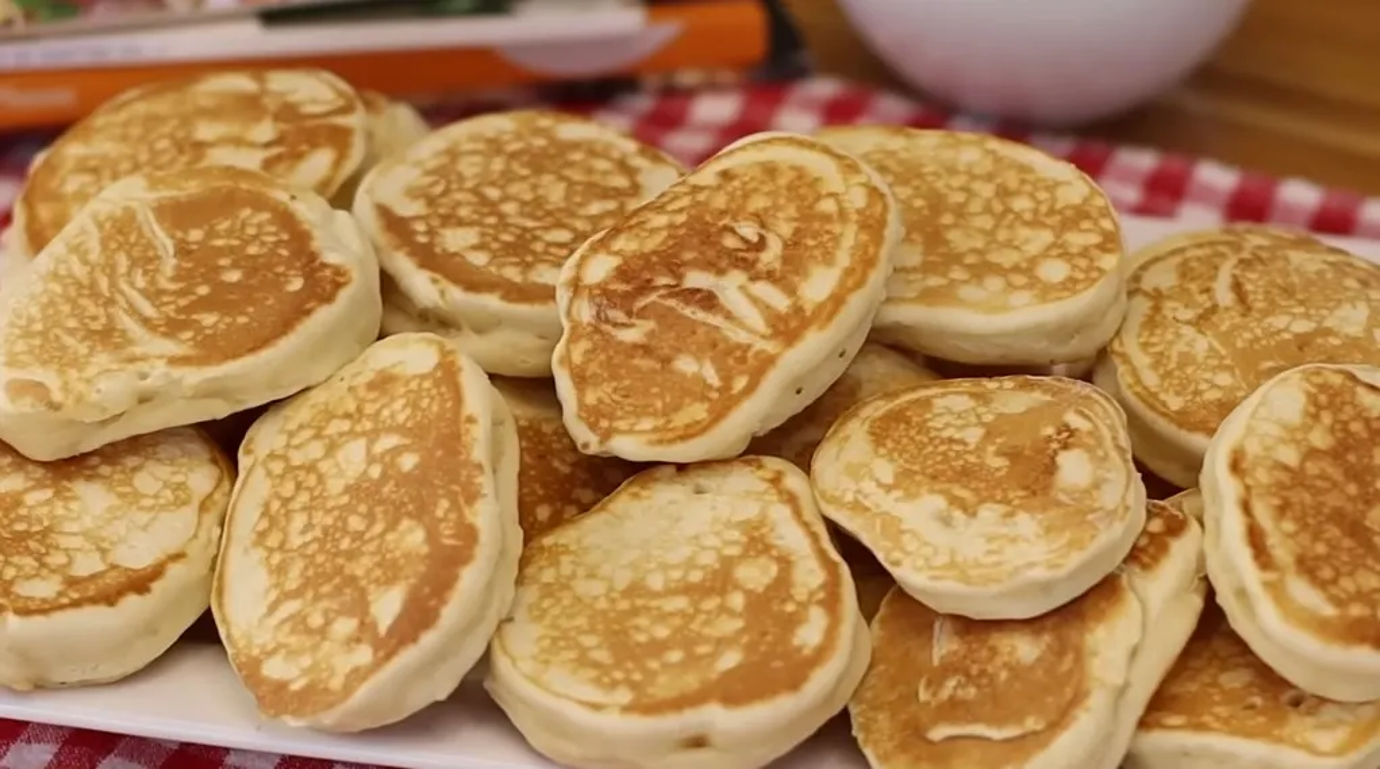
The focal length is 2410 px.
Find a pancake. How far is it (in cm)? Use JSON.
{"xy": [372, 538], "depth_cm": 48.3}
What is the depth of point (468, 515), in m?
0.477
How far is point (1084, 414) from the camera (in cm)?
49.2
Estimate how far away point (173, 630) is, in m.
0.492
